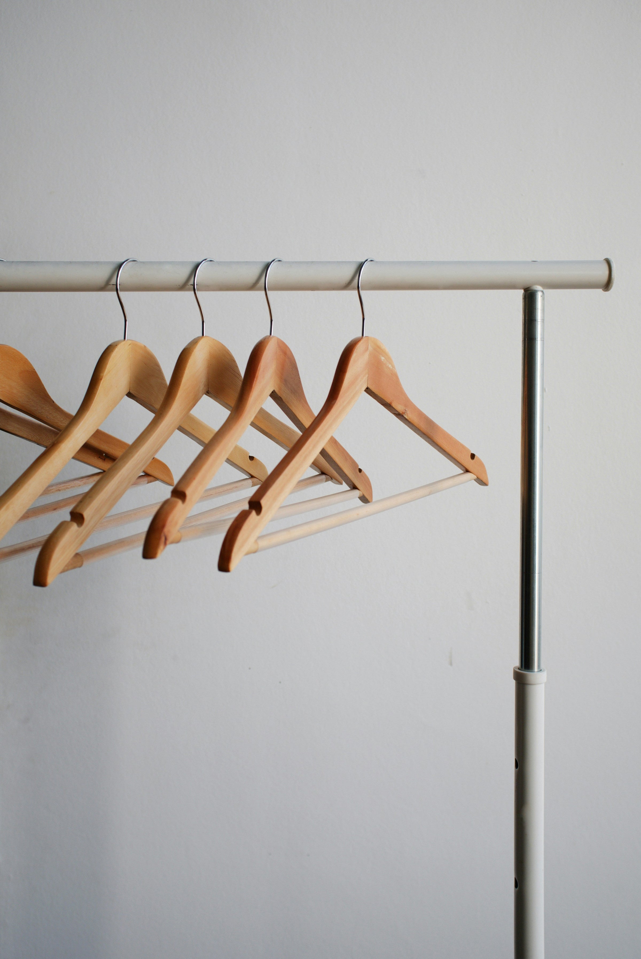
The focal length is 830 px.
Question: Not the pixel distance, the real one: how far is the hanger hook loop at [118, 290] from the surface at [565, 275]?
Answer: 39.3 centimeters.

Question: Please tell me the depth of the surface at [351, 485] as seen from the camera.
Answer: 85.5 centimeters.

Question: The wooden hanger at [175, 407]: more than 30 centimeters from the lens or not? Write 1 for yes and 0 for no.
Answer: 1

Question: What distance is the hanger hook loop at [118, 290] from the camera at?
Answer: 74.2 centimeters.

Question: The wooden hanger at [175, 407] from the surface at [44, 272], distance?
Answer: 17.9 centimeters.

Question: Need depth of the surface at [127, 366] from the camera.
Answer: 73.2 centimeters.

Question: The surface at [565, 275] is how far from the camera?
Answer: 72.4 centimeters.

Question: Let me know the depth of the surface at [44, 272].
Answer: 73.5 centimeters.

